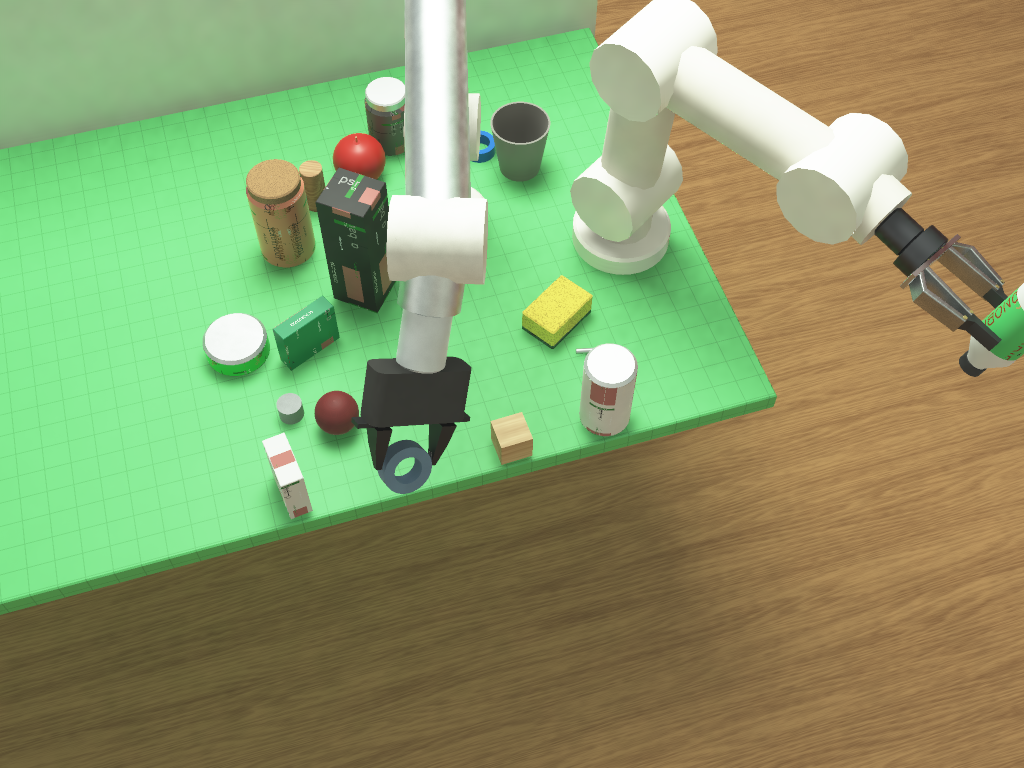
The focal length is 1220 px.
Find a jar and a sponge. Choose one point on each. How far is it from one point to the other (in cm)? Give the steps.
Jar: pixel (386, 113), depth ≈ 176.5 cm
Sponge: pixel (556, 312), depth ≈ 163.3 cm
Gap in the image plane ≈ 38.2 cm
Depth gap = 176.5 - 163.3 = 13.2 cm
Straight-line distance = sqrt(gap in the image plane^2 + depth gap^2) = sqrt(38.2^2 + 13.2^2) = 40.4 cm
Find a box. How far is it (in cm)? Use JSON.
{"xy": [356, 238], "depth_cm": 155.3}
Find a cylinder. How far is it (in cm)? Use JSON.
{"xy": [312, 181], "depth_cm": 172.4}
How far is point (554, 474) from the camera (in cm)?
228.5
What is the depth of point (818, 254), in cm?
258.1
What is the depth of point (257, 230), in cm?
167.1
